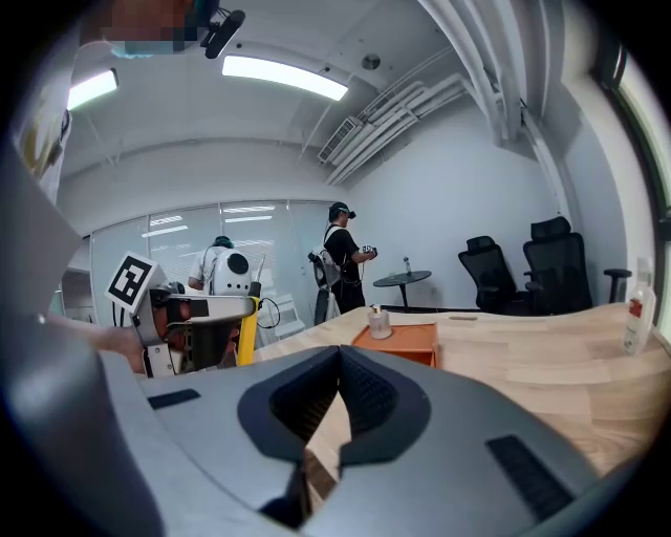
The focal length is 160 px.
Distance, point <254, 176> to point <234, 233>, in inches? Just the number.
38.8
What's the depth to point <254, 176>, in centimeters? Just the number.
212.0
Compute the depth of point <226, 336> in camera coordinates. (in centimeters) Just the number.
16.2
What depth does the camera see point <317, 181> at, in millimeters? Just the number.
2709
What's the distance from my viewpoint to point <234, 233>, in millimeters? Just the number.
1948
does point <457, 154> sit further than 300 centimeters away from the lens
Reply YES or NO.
NO.
